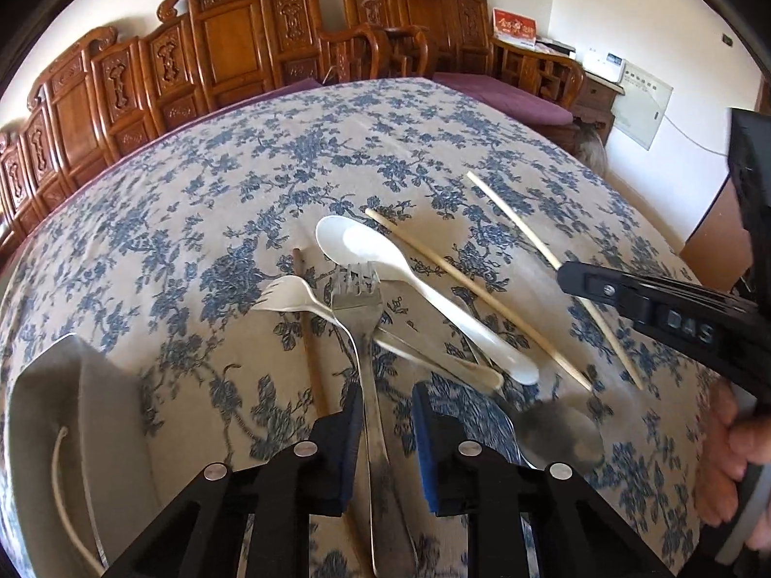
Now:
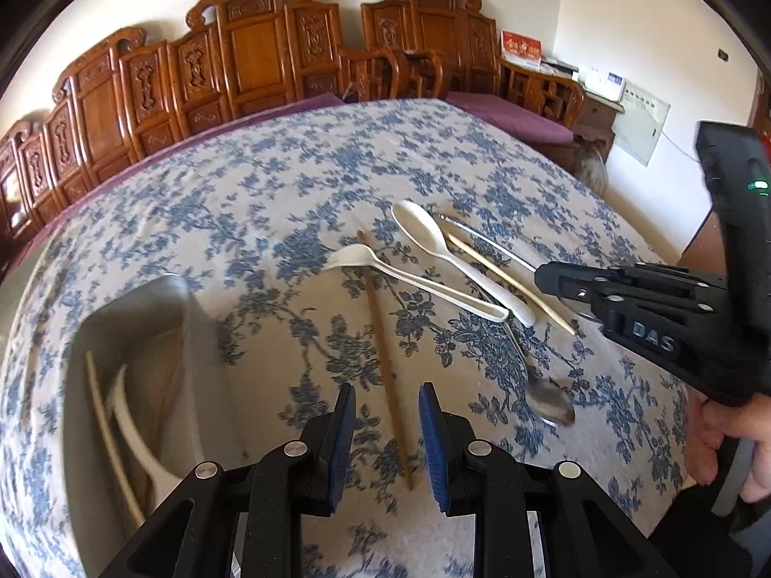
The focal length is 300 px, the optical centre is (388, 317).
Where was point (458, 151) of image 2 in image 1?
[443, 133]
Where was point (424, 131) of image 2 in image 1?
[403, 111]
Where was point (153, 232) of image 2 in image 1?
[96, 255]
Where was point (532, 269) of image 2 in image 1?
[538, 293]
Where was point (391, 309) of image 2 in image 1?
[336, 367]
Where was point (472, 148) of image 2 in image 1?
[460, 129]
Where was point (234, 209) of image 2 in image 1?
[171, 224]
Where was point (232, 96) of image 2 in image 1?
[207, 88]
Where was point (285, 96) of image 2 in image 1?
[263, 84]
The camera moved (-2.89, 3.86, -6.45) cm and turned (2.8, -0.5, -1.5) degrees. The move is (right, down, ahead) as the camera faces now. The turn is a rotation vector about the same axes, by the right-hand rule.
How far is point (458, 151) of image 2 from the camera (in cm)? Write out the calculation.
Match in image 1: (443, 133)
Lens distortion: too large to triangulate
Depth ≈ 38.5 cm
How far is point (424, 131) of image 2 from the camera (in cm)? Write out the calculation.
Match in image 1: (403, 111)
Lens distortion: too large to triangulate
Depth ≈ 43.2 cm
